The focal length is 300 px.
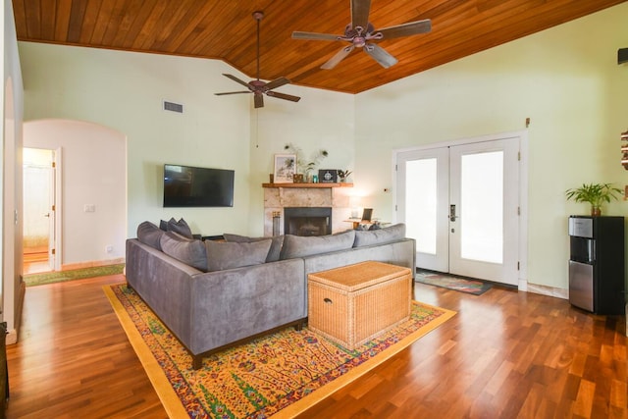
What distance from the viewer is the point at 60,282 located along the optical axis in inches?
169

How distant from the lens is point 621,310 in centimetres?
313

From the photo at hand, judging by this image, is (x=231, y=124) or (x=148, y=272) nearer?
(x=148, y=272)

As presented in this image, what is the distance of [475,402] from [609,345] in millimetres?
1644

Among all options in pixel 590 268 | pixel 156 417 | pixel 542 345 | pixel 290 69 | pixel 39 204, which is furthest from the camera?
pixel 39 204

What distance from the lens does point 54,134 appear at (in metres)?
5.05

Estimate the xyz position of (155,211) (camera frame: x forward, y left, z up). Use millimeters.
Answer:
(5035, 2655, -33)

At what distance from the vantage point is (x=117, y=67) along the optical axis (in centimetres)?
466

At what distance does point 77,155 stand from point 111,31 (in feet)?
7.55

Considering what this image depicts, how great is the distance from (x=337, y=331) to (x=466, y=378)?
96 cm

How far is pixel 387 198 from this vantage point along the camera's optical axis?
580 centimetres

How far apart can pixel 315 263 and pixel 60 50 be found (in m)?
4.75

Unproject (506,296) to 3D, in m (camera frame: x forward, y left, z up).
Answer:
(3.79, -2.43, -1.10)

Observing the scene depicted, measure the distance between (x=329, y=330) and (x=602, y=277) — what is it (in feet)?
9.75

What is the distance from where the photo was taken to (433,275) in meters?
4.85

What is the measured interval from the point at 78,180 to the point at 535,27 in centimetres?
735

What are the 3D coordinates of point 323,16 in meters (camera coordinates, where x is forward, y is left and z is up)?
(3.77, -0.12, 2.43)

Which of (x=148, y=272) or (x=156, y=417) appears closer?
(x=156, y=417)

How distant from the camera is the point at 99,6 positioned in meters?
3.55

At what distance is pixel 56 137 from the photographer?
508 centimetres

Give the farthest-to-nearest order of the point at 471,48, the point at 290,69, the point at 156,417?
the point at 290,69
the point at 471,48
the point at 156,417

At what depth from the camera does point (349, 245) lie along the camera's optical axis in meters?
3.13
